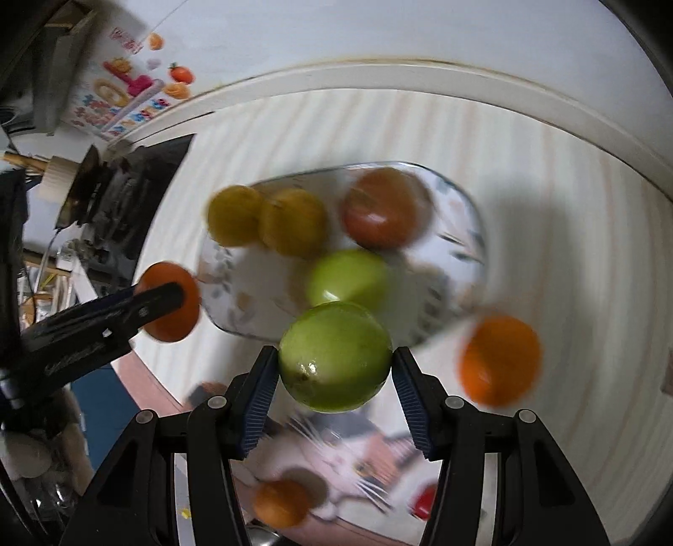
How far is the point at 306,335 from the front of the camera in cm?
10.3

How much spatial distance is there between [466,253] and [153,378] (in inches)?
16.95

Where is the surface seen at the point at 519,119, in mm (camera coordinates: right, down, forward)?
(209, -188, 192)

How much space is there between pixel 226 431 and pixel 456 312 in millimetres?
158

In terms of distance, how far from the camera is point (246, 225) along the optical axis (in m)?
0.22

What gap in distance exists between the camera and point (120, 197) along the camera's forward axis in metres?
0.43

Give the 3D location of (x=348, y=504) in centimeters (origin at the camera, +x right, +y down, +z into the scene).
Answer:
(1.4, 21.1, 18.5)

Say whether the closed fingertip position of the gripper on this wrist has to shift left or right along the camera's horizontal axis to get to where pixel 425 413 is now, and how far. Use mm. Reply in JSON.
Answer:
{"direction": "right", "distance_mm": 26}

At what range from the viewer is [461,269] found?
0.585 ft

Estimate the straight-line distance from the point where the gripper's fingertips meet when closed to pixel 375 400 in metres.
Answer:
0.10

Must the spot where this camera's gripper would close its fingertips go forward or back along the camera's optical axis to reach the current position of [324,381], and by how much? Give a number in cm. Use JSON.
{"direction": "back", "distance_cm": 3.4}

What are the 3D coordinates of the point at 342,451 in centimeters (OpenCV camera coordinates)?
(0.7, 14.9, 20.0)

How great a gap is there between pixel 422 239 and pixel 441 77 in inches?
8.01

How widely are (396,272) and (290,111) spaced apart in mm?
279

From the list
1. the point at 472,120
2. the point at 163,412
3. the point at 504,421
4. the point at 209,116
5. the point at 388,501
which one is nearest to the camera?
the point at 504,421

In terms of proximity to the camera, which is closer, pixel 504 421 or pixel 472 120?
pixel 504 421

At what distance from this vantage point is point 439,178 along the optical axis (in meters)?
0.19

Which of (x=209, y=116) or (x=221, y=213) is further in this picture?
(x=209, y=116)

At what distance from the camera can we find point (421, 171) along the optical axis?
0.20 meters

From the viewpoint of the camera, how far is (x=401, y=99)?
247 mm

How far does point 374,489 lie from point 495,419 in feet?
0.61

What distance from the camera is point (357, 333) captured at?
10.2 cm

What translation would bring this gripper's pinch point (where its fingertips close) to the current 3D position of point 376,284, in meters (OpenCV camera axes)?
(0.027, -0.037, 0.045)

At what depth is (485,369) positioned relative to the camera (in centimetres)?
13.7

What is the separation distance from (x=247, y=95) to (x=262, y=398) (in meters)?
0.46

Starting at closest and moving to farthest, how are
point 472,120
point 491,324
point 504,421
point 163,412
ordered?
point 504,421 → point 491,324 → point 472,120 → point 163,412

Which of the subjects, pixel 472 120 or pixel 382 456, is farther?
pixel 472 120
